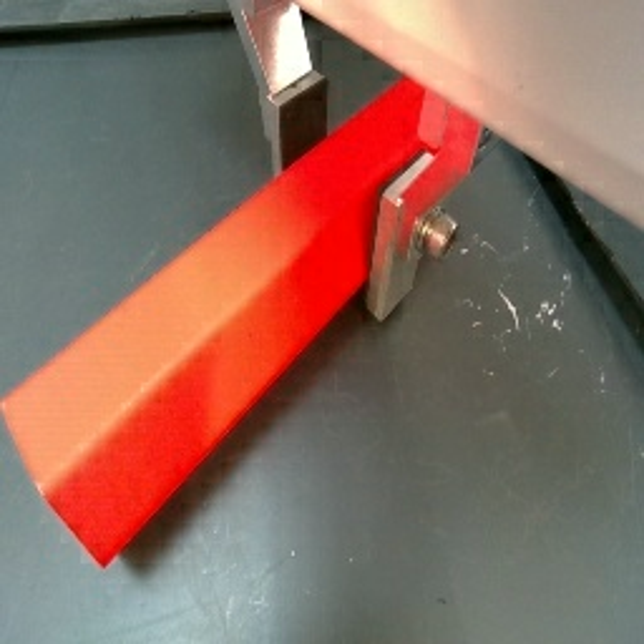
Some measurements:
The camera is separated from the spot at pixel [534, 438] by 0.125 m.
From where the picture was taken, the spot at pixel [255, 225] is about 0.111 m away.
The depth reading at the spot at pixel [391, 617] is 0.102 m.
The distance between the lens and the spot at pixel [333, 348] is 0.138 m.
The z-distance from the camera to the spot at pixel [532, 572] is 0.108 m.
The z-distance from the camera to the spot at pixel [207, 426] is 0.102 m.
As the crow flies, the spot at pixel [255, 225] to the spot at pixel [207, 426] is 0.043 m.
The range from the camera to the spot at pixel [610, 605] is 0.105 m.
